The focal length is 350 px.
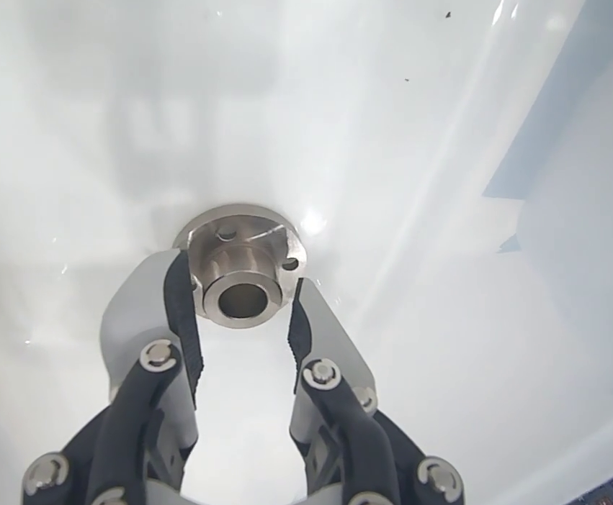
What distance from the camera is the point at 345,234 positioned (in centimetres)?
14.8

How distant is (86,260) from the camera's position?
0.403ft

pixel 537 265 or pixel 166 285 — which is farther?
pixel 537 265

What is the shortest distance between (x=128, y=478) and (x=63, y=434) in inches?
7.41

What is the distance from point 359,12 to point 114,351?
11.6 centimetres

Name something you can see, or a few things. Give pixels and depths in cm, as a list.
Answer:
- metal flanged hub (240,260): 12.5 cm

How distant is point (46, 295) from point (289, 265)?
10.4cm

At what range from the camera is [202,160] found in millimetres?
115

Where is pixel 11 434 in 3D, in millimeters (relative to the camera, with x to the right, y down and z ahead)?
(-181, 112, 170)

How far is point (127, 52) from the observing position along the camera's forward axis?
0.092 metres

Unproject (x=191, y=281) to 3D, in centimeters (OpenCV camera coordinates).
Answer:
(-4.4, 1.1, 12.8)

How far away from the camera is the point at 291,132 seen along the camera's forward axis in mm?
118

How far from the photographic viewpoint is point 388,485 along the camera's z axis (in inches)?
2.54

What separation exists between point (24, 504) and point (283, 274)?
105 mm

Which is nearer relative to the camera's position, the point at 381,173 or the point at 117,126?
the point at 117,126

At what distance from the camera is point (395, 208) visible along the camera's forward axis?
0.147 meters

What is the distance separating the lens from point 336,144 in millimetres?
125
